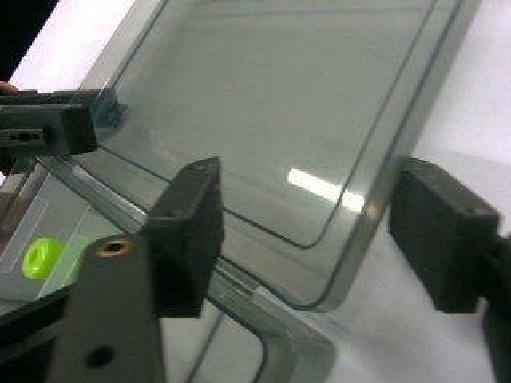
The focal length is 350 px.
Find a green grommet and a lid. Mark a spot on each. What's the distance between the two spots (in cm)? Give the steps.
Green grommet: pixel (47, 248), depth ≈ 14.6 cm
Lid: pixel (272, 85), depth ≈ 16.6 cm
Gap across the image ≈ 12.0 cm
Depth gap = 16.6 - 14.6 = 2.0 cm
Distance = √(gap across the image² + depth gap²) = √(12.0² + 2.0²) = 12.2 cm
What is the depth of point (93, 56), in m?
0.30
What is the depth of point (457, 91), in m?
0.12
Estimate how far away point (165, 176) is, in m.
0.18
